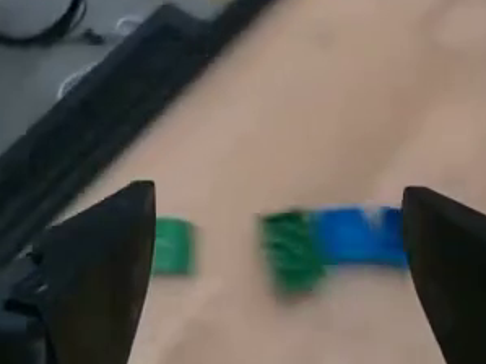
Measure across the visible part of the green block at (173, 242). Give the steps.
True size ≈ 3.3 cm
Opposite edges: (172, 273), (175, 218)
Size in the image = √((175 − 172)² + (273 − 218)²) = 55 px
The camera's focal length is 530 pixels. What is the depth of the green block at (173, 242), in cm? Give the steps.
Distance from the camera = focal length × true size / size in the image = 530 × 3.3 / 55 = 31.8 cm
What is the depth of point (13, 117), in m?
1.38
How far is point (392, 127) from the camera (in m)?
0.39
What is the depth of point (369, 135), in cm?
38.4
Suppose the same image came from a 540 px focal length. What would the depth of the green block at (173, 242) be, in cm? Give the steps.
Distance from the camera = focal length × true size / size in the image = 540 × 3.3 / 55 = 32.4 cm
